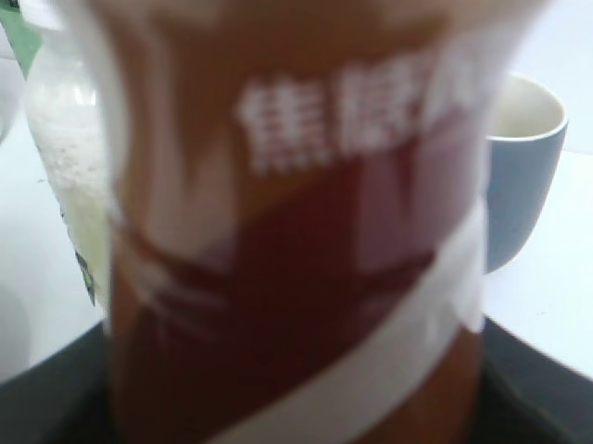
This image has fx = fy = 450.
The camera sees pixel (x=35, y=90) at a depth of 5.3 in.
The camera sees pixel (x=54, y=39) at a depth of 5.0 in.
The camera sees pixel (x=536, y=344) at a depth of 7.9 in.
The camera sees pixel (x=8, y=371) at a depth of 7.0 in.
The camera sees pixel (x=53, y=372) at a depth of 2.9 in.
